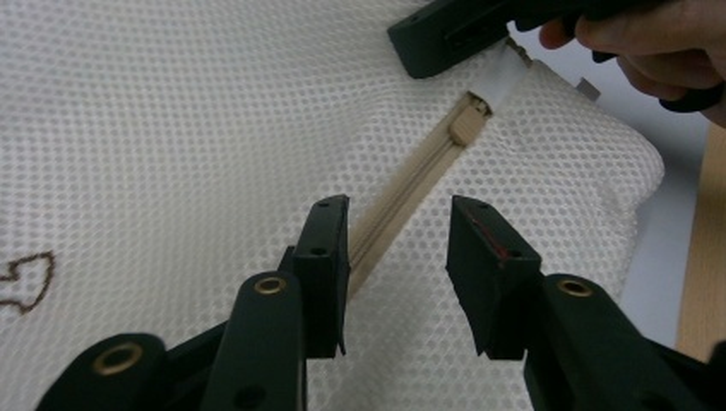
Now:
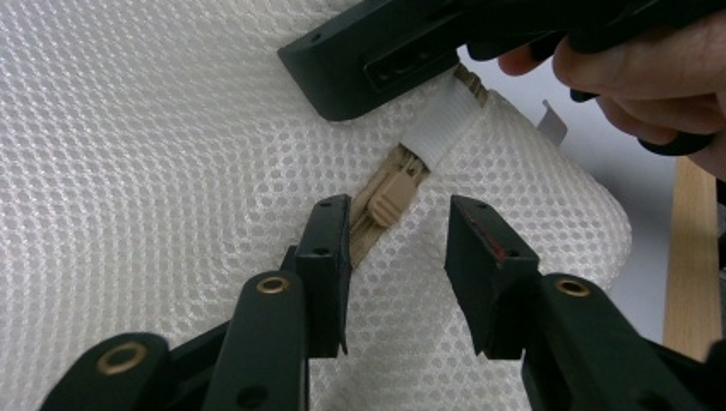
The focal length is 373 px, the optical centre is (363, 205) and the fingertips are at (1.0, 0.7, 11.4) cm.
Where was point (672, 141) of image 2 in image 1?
[682, 97]
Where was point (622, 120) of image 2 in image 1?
[641, 82]
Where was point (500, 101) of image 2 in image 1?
[543, 65]
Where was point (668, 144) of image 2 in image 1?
[680, 100]
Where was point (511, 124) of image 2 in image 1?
[552, 80]
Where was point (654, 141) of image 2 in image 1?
[668, 98]
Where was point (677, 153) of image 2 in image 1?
[690, 109]
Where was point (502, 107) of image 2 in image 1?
[544, 68]
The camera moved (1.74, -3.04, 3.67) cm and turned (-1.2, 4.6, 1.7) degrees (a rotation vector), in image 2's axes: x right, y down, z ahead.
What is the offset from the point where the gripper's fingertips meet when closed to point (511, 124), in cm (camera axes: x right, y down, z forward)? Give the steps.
Same point in image 1: (552, 80)
Lens distortion: small
Without the rotation = (552, 80) rotated by (1.2, -4.6, -1.7) degrees = (513, 71)
Parallax in y = 71 - 124 = -53 px
Pixels from centre = 71 - 205 = -134 px
Depth = (focal length · move down - pixels from centre · move ahead) / parallax = (373 · (-3.04) - (-134) · 3.67) / (-53) = (-1133.92 - (-491.78)) / (-53) = -642.14 / (-53) = 12.1 cm
Right of the camera = (x - centre x) · depth / focal length = (511 - 363) · 12.1 / 373 = 4.8 cm
Down from the camera = (y - centre y) · depth / focal length = (124 - 205) · 12.1 / 373 = -2.6 cm
Offset = (right, down, depth) - fingertips = (4.8, -2.6, 12.1) - (1.0, 0.7, 11.4) = (3.8, -3.3, 0.7) cm
Would closing now pinch that exact spot? no
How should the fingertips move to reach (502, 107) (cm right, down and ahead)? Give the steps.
Same point in image 1: (544, 68)
Lens distortion: small
Without the rotation = (544, 68) rotated by (1.2, -4.6, -1.7) degrees = (505, 59)
Parallax in y = 59 - 107 = -48 px
Pixels from centre = 59 - 205 = -146 px
Depth = (focal length · move down - pixels from centre · move ahead) / parallax = (373 · (-3.04) - (-146) · 3.67) / (-48) = (-1133.92 - (-535.82)) / (-48) = -598.1 / (-48) = 12.5 cm
Right of the camera = (x - centre x) · depth / focal length = (502 - 363) · 12.5 / 373 = 4.7 cm
Down from the camera = (y - centre y) · depth / focal length = (107 - 205) · 12.5 / 373 = -3.3 cm
Offset = (right, down, depth) - fingertips = (4.7, -3.3, 12.5) - (1.0, 0.7, 11.4) = (3.7, -4.0, 1.1) cm
Would closing now pinch that exact spot? no
